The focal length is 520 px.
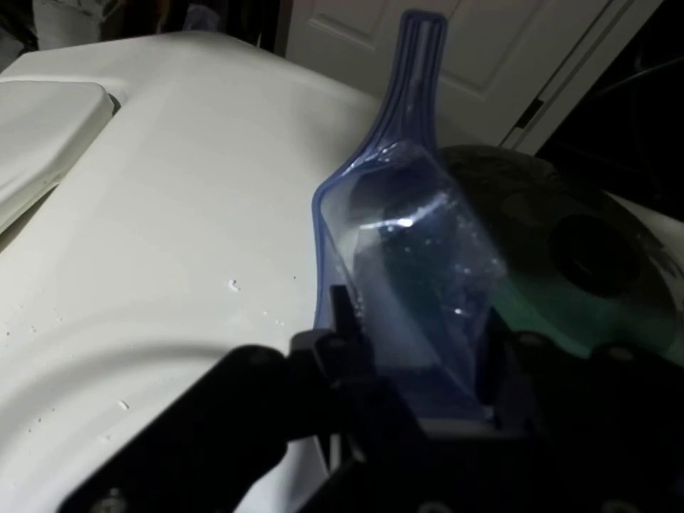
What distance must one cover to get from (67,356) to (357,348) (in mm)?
131

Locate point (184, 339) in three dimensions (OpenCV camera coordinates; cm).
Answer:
(-6.8, 3.6, 22.1)

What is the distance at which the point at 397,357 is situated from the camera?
0.151 m

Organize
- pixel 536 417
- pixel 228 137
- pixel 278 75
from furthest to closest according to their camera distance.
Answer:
pixel 278 75 > pixel 228 137 > pixel 536 417

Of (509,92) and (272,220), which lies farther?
(509,92)

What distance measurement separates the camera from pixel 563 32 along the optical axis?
156.7cm

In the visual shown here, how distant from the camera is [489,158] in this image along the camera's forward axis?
0.382 metres

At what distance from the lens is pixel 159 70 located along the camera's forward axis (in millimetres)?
335

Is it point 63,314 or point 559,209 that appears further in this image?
point 559,209

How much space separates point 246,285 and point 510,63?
1.614m

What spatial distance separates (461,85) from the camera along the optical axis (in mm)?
1690

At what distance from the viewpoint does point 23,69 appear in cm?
34.5

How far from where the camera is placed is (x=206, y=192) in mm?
277

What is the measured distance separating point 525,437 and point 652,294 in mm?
257

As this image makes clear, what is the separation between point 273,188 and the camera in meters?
0.297

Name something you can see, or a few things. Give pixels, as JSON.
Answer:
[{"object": "translucent blue scoop", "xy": [411, 250]}]

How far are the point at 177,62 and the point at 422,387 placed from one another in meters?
0.288

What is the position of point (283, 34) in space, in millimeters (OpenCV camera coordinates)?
(-178, -674, 1582)
